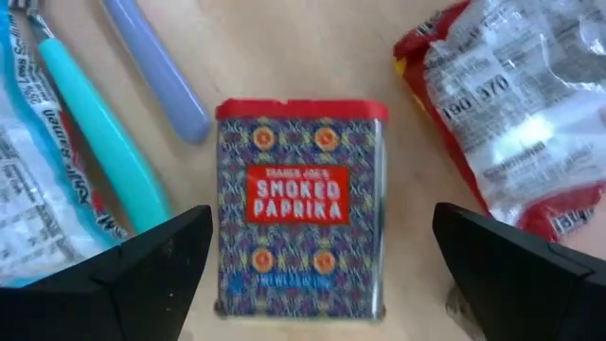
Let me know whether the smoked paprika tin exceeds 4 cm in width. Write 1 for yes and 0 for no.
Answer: 1
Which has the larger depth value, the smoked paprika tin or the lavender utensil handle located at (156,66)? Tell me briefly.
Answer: Farther: the lavender utensil handle
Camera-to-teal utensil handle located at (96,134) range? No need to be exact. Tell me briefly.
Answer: Somewhere near 15 cm.
